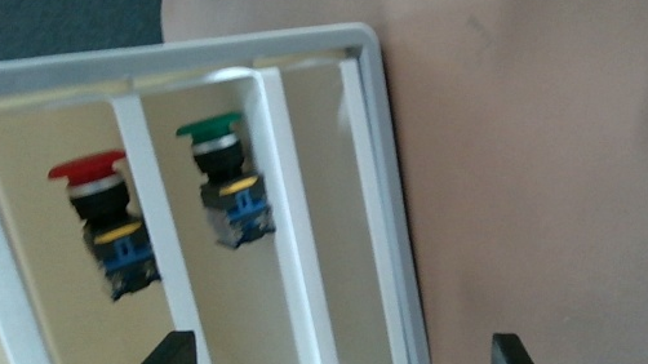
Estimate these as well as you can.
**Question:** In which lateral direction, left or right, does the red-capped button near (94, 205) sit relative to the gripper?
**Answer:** Left

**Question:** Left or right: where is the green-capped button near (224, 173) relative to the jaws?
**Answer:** Left

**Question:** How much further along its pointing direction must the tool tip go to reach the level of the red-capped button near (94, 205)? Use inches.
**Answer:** 4.0 in

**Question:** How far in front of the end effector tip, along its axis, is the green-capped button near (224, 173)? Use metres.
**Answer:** 0.135 m

